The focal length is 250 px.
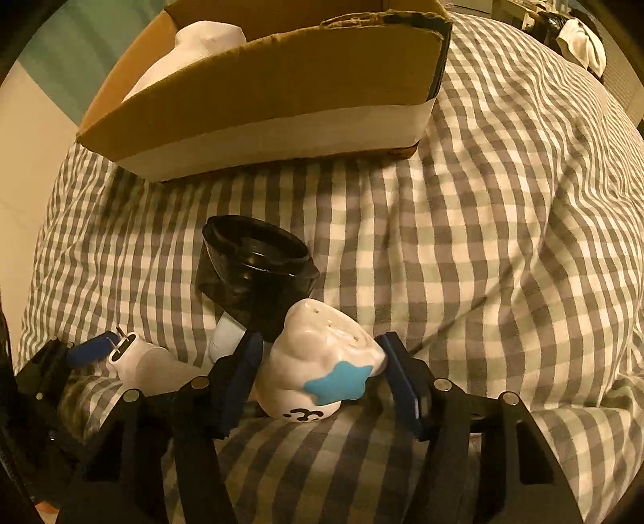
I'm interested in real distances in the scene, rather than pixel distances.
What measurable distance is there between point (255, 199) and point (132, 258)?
0.431ft

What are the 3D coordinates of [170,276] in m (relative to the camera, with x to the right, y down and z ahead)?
(-0.114, 0.005, 0.163)

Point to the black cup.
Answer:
(256, 270)

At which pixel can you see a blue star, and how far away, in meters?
[337,382], 0.093 meters

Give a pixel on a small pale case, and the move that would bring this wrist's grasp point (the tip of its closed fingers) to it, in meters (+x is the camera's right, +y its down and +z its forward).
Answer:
[224, 335], offset (-0.059, 0.002, 0.007)

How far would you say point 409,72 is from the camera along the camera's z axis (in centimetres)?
7.5

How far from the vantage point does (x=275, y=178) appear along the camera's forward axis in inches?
6.32

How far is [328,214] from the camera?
0.15m

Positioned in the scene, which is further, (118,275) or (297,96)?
(118,275)

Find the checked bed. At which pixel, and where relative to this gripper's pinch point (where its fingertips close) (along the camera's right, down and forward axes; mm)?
(462,250), offset (73, -47, -13)

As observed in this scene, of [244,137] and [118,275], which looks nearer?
[244,137]

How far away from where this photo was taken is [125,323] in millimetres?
162

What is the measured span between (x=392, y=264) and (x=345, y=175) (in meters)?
0.07

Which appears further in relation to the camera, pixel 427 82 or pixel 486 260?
pixel 486 260

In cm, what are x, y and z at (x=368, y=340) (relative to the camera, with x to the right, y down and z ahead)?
(2.0, 3.0, 10.3)

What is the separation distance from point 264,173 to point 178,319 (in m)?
0.12

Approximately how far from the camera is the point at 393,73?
77 mm

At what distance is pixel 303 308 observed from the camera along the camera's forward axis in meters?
0.10

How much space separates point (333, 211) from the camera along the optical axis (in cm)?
15.0

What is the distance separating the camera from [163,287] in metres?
0.16

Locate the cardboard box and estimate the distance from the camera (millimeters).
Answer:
[281, 88], 86 millimeters

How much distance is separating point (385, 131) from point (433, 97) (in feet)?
0.12
